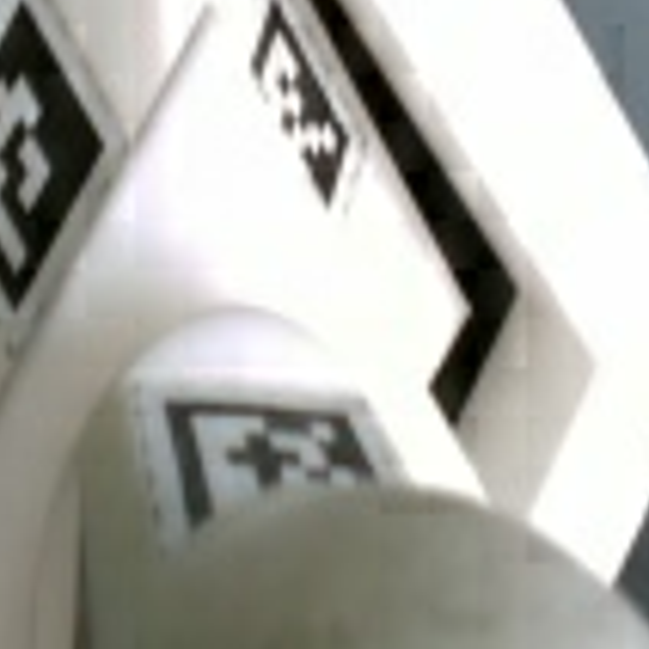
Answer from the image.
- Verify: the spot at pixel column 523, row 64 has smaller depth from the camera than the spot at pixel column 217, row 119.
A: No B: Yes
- A
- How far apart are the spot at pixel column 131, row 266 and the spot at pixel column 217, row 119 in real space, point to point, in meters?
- 0.015 m
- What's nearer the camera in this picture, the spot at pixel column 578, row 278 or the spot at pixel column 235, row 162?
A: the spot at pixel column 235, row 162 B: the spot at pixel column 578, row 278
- A
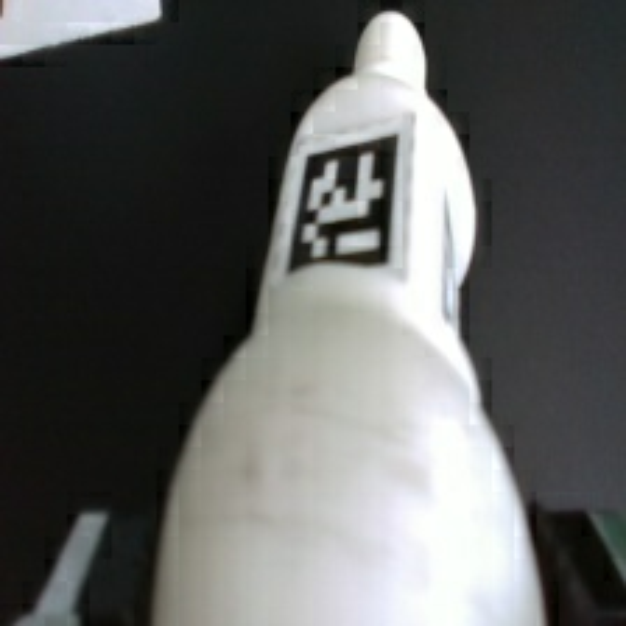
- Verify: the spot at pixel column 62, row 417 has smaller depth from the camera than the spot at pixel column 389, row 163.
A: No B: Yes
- A
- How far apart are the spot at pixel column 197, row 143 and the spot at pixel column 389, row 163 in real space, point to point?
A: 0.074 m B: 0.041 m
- A
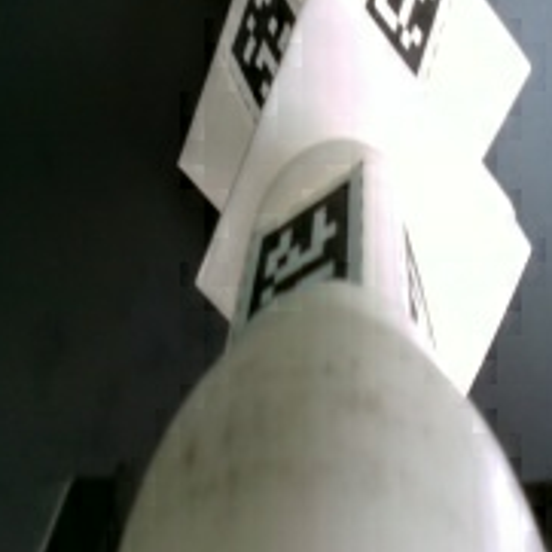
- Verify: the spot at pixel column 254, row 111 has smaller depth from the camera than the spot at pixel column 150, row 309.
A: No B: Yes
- B
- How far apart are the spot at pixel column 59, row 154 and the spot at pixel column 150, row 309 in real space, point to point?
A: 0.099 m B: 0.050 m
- B
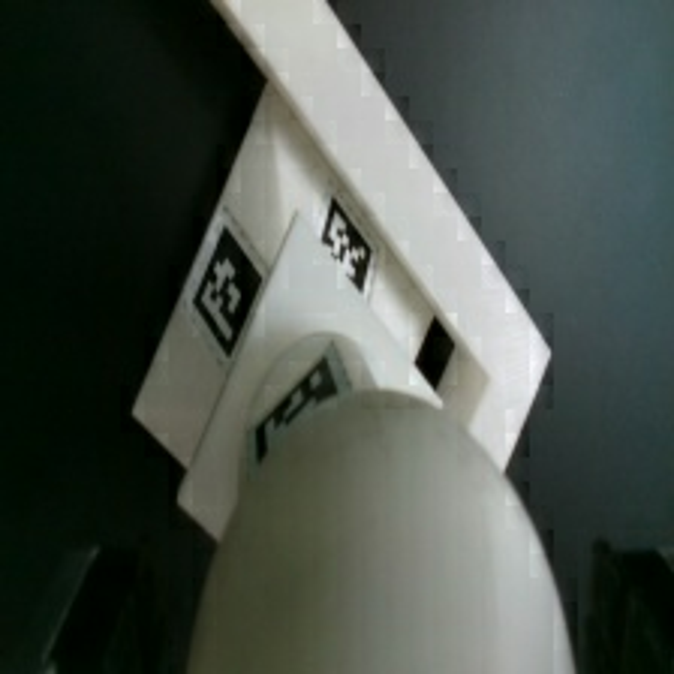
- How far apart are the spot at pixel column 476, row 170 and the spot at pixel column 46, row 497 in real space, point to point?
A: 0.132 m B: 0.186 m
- B
